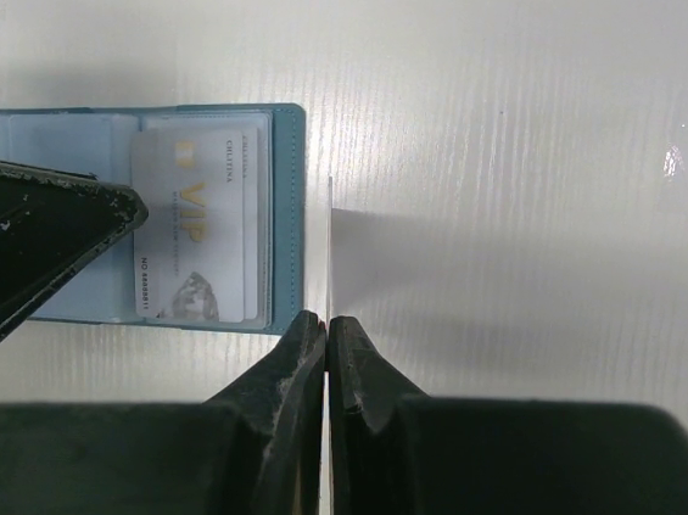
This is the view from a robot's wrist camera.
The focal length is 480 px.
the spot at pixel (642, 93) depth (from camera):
20.1 cm
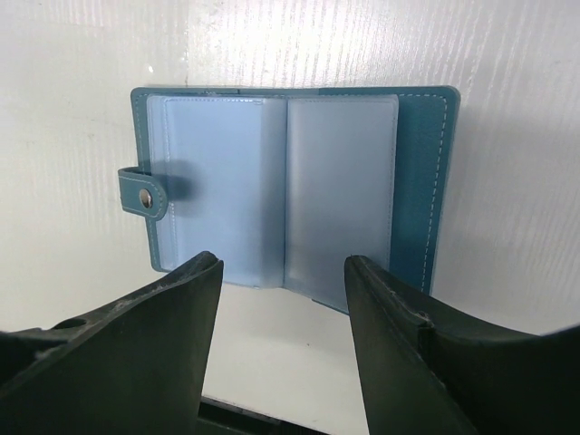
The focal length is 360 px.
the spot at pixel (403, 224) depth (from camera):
14.1 cm
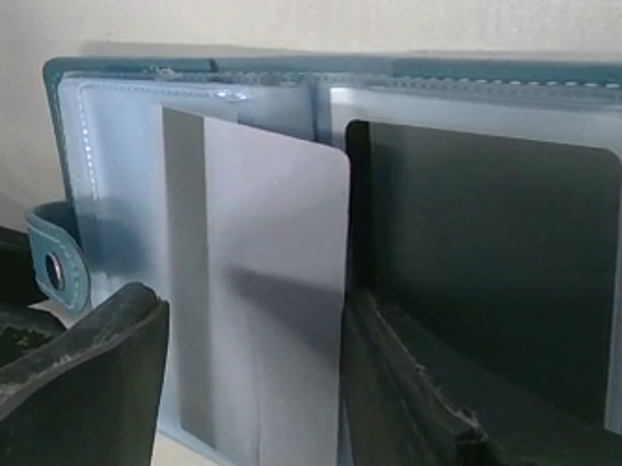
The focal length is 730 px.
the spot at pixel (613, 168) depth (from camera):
11.5 cm
